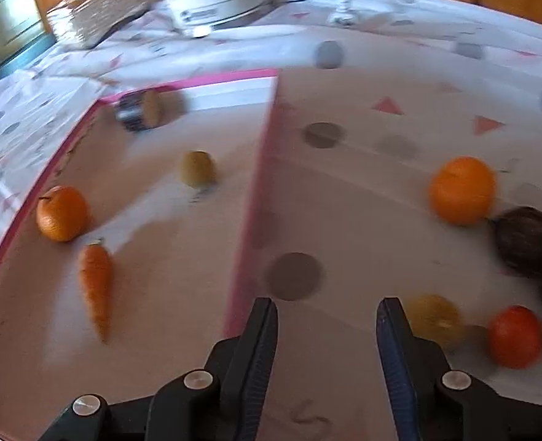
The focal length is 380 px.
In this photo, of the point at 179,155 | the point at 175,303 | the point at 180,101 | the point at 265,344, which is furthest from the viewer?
the point at 180,101

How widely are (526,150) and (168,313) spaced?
0.273 m

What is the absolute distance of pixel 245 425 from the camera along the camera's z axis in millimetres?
71

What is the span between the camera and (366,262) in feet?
0.661

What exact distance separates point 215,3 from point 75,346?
17.06 inches

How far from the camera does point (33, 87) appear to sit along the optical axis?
1.728 feet

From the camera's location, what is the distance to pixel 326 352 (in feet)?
0.566

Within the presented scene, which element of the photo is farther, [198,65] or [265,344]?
[198,65]

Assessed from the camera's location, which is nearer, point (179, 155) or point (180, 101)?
point (179, 155)

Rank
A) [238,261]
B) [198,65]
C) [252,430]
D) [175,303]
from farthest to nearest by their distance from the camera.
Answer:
1. [198,65]
2. [175,303]
3. [238,261]
4. [252,430]

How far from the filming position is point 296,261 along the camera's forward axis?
209 mm

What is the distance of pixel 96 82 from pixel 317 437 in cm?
45.7

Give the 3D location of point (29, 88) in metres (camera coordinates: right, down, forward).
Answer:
(-0.425, -0.216, 0.528)

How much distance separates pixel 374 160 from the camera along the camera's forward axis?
25.1cm

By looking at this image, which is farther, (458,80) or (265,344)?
(458,80)

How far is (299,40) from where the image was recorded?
347mm

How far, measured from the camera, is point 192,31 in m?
0.478

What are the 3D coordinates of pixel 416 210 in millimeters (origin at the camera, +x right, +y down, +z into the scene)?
(88, -6, 219)

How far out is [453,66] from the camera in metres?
0.296

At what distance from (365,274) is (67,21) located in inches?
26.24

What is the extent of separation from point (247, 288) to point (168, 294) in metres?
0.046

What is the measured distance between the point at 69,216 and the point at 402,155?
236 millimetres

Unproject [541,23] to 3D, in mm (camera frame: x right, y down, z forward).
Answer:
(314, -237, 318)
